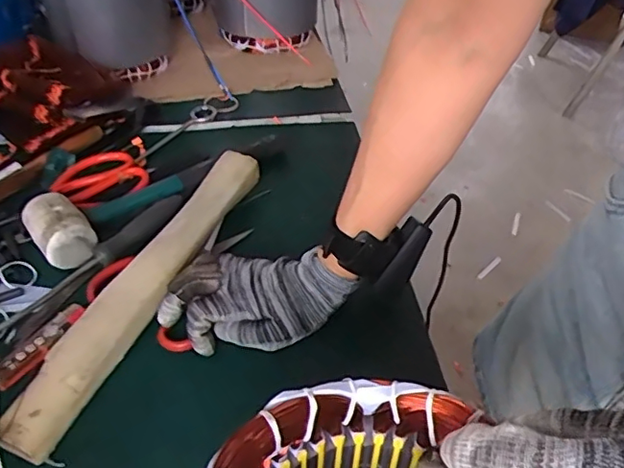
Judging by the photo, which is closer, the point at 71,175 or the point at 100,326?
the point at 100,326

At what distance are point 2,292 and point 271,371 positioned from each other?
249 millimetres

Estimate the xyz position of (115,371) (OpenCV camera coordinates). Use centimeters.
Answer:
(-15.3, 10.7, 44.0)

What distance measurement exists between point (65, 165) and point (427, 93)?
1.401 ft

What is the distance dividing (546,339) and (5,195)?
526 millimetres

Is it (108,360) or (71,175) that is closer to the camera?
(108,360)

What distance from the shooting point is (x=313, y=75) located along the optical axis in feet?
2.620

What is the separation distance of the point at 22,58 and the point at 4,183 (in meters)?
0.236

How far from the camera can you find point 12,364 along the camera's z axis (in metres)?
0.438

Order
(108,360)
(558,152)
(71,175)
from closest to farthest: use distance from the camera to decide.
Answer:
(108,360), (71,175), (558,152)

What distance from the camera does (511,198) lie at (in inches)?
74.38

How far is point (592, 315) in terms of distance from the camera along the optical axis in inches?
15.29

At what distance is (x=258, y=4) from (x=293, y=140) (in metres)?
0.268

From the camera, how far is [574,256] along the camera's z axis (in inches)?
16.96

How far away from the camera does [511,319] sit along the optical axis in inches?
21.46

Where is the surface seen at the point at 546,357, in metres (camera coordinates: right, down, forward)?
(0.186, 0.098, 0.447)

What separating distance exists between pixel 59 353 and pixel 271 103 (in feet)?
1.438

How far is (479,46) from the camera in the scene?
33.8 centimetres

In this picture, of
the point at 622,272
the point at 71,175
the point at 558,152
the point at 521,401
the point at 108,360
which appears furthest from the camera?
the point at 558,152

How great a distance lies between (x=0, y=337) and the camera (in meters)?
0.462

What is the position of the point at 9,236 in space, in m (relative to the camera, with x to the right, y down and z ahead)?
(-0.292, 0.002, 0.545)

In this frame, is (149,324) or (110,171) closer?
(149,324)

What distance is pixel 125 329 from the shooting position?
0.444 m
